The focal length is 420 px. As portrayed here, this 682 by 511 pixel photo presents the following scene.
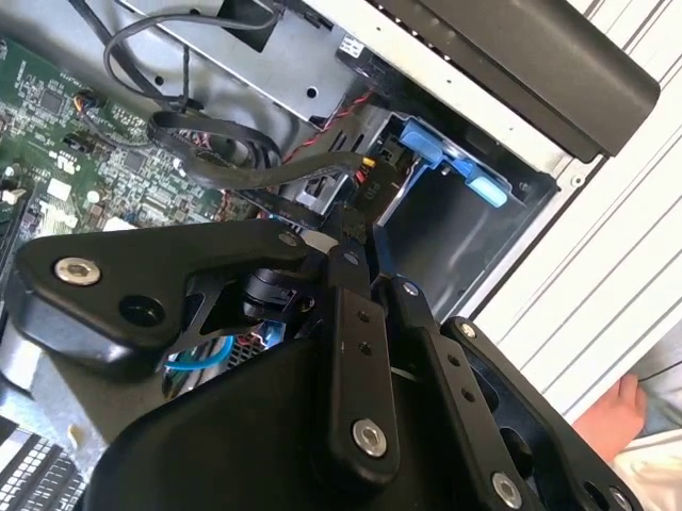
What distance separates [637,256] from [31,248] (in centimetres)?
42.3

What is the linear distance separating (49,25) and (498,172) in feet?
0.935

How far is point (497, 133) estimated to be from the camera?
5.63 inches

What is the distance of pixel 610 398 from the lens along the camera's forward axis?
0.564m

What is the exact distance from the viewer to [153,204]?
29.5 centimetres

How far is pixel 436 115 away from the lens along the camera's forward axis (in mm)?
156

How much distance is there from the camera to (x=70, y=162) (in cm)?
28.1

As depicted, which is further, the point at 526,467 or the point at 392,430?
the point at 526,467

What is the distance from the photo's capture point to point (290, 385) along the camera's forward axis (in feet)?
0.253

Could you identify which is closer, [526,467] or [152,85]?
[526,467]

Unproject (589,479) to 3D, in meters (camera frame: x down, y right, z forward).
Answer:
(0.043, 0.048, 0.080)

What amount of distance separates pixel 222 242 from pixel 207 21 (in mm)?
135

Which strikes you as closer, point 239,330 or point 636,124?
point 239,330

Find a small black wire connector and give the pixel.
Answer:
[371, 193]

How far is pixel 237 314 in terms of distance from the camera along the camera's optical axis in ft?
0.366

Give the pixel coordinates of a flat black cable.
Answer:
(256, 145)

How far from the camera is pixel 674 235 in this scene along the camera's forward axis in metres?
0.355

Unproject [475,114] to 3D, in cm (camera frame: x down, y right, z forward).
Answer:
(-4.7, 4.5, 14.0)

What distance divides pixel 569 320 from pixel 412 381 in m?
0.348
